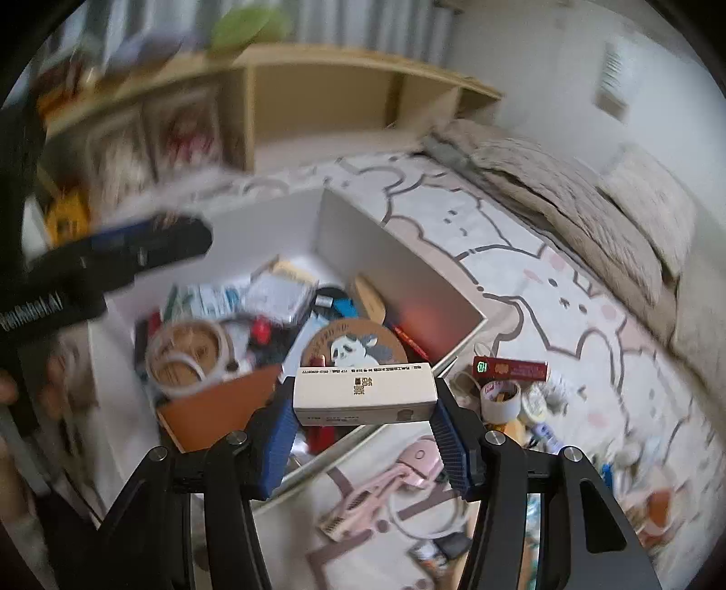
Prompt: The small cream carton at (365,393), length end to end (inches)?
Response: approximately 2.1 inches

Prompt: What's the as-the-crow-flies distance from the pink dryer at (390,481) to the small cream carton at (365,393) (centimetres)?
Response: approximately 17.0 centimetres

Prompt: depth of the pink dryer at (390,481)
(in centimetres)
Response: approximately 21.8 centimetres

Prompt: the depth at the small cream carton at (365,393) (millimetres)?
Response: approximately 102 millimetres

